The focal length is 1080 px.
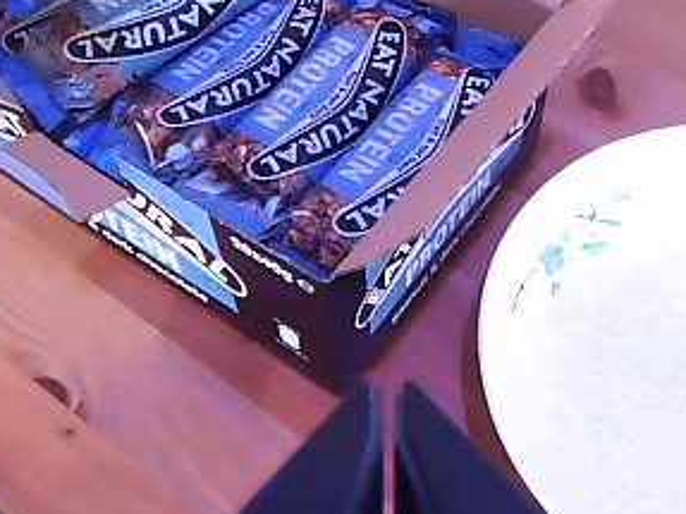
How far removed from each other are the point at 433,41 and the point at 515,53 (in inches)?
1.34

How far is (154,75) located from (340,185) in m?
0.093

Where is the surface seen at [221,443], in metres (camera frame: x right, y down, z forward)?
(-0.045, 0.069, 0.408)

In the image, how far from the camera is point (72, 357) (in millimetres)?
431

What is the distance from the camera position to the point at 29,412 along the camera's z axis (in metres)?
0.421

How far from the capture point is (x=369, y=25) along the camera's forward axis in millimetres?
434

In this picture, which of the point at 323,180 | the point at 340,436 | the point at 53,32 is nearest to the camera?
the point at 340,436

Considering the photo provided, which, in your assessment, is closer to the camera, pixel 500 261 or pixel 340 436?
pixel 340 436

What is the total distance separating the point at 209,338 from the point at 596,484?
0.157 m

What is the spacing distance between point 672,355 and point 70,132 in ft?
0.800

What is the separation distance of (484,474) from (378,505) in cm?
1.5

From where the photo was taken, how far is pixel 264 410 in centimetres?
41.4

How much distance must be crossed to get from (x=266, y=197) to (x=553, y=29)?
0.120 m

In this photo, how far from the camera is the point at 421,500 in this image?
10.2 cm

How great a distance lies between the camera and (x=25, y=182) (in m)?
0.455

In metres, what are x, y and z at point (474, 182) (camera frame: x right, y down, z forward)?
(0.049, -0.028, 0.403)

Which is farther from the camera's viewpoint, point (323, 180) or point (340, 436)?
point (323, 180)

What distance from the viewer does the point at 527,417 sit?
1.266 feet

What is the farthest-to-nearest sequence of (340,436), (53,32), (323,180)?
(53,32), (323,180), (340,436)

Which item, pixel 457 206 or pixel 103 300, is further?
pixel 103 300

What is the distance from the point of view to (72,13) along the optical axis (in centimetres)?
42.4

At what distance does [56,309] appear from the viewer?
44.2 centimetres

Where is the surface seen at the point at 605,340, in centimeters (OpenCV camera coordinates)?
(9.9, 3.1, 40.8)
